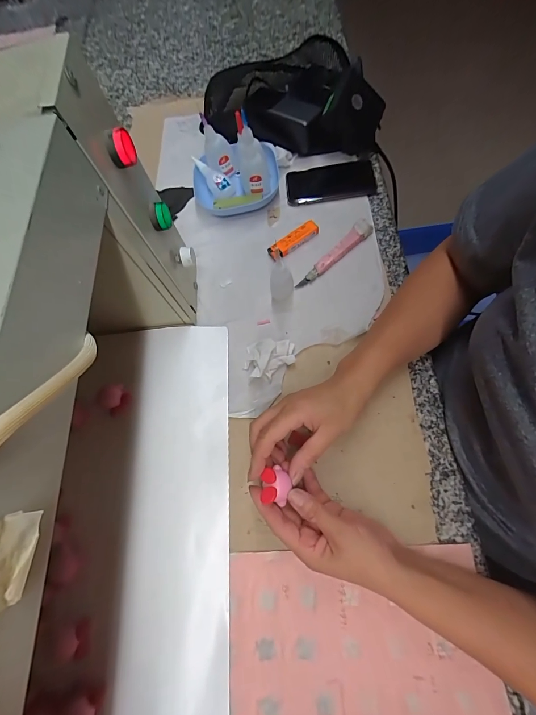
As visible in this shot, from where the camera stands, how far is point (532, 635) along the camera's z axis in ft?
0.855

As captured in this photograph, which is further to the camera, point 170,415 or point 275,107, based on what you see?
point 275,107

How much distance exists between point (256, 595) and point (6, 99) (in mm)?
474

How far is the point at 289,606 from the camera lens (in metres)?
0.331

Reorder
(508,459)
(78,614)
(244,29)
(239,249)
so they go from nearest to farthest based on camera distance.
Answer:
(508,459) → (78,614) → (239,249) → (244,29)

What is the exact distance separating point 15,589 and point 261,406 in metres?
0.275

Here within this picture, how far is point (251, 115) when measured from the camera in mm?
518

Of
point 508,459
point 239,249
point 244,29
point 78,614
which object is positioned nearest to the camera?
point 508,459

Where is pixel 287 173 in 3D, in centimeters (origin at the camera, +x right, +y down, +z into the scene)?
(3.2, -30.5, 53.4)

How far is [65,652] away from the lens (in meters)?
0.312

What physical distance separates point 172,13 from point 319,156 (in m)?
0.673

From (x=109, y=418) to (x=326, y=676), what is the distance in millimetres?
352

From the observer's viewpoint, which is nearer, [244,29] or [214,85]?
[214,85]

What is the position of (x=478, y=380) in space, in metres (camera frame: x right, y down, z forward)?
(0.195, 0.021, 0.298)

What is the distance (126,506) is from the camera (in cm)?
37.7

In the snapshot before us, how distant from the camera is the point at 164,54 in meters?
0.740

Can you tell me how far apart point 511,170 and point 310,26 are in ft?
2.183

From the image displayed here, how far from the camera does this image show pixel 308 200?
506mm

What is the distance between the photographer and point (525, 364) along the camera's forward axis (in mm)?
244

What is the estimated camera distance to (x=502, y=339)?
0.269m

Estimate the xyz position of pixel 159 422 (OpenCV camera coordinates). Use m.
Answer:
(-0.137, 0.082, 0.408)

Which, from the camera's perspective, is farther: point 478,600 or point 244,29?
point 244,29

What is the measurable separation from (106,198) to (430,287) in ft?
1.090
